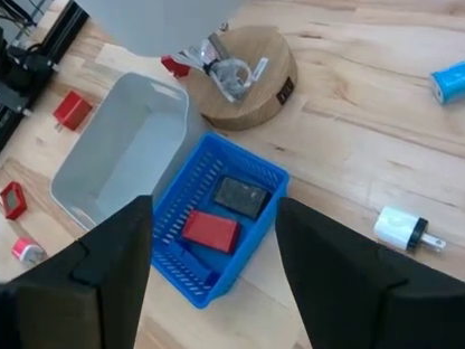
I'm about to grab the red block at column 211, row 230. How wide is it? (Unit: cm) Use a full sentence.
The red block at column 211, row 230 is approximately 3.4 cm in width.
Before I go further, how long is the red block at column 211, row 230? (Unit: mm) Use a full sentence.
The length of the red block at column 211, row 230 is about 63 mm.
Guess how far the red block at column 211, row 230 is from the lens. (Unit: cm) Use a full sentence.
The estimated depth of the red block at column 211, row 230 from the camera is 40.1 cm.
